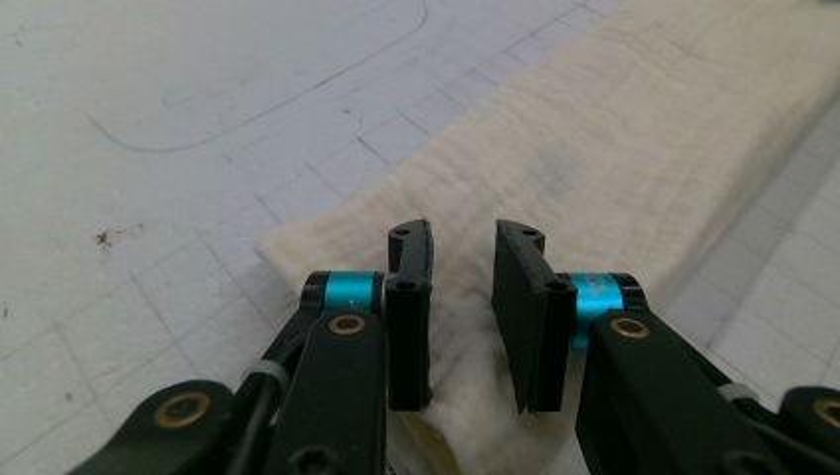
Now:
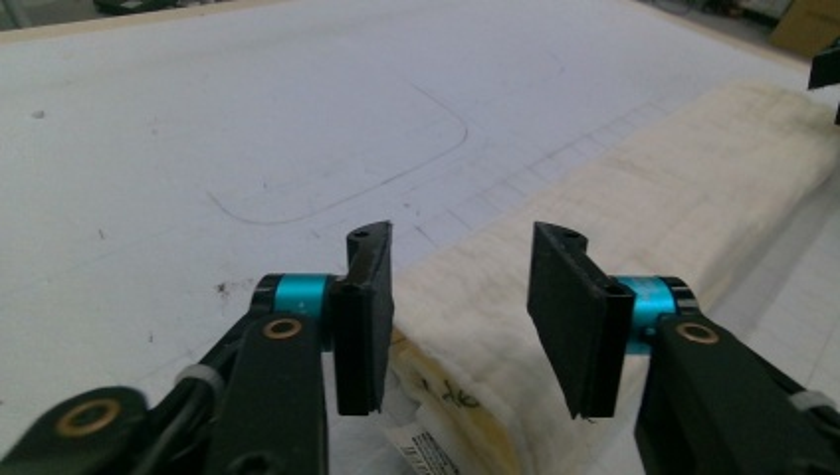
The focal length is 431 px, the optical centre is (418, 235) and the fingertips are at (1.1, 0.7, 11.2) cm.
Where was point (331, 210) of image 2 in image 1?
[250, 126]
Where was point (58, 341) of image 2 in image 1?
out of view
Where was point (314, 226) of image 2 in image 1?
[226, 148]
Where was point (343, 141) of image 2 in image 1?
[267, 37]
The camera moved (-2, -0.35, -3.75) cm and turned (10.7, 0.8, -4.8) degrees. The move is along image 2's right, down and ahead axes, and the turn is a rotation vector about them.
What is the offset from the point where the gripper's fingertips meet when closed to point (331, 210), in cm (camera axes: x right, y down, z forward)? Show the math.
In image 1: (250, 126)
Lens distortion: small
With the camera's turn undone = (250, 126) rotated by (-10.7, -0.8, 4.8) degrees = (255, 195)
Disparity in x = 255 - 331 = -76 px
Pixels from centre = 255 - 418 = -163 px
Depth = (focal length × move right - pixels from centre × move ahead) / disparity = (431 × (-2) - (-163) × (-3.75)) / (-76) = (-862 - 611.25) / (-76) = -1473.25 / (-76) = 19.4 cm
Right of the camera = (x - centre x) × depth / focal length = (331 - 418) × 19.4 / 431 = -3.9 cm
Down from the camera = (y - centre y) × depth / focal length = (210 - 235) × 19.4 / 431 = -1.1 cm
Offset = (right, down, depth) - fingertips = (-3.9, -1.1, 19.4) - (1.1, 0.7, 11.2) = (-5.0, -1.8, 8.2) cm
Between the fingers? no
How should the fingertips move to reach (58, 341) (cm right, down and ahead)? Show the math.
In image 1: out of view, so can't triangulate
Estimated depth ≈ 13.4 cm
Right of the camera = (x - centre x) × depth / focal length = (58 - 418) × 13.4 / 431 = -11.2 cm
Down from the camera = (y - centre y) × depth / focal length = (341 - 235) × 13.4 / 431 = 3.3 cm
Offset = (right, down, depth) - fingertips = (-11.2, 3.3, 13.4) - (1.1, 0.7, 11.2) = (-12.3, 2.6, 2.2) cm
Between the fingers? no
